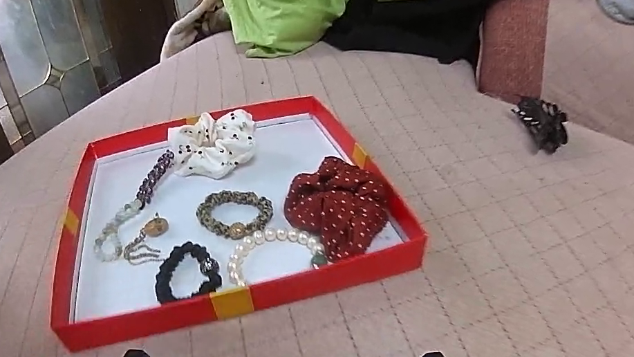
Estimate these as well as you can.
If someone looked at this image through the back of the sheet, on which side of the red dotted scrunchie @ (337,206) would they see the white dotted scrunchie @ (216,147), right or left?
right
Would it be a mistake to describe the red dotted scrunchie @ (337,206) as being to the left of the white dotted scrunchie @ (216,147) in this photo?
yes
If you push the red tray @ (126,320) toward the centre of the photo, on which side of it are you, left or right?
left
Which side of the image has the red tray @ (126,320) in it, left or right?
left
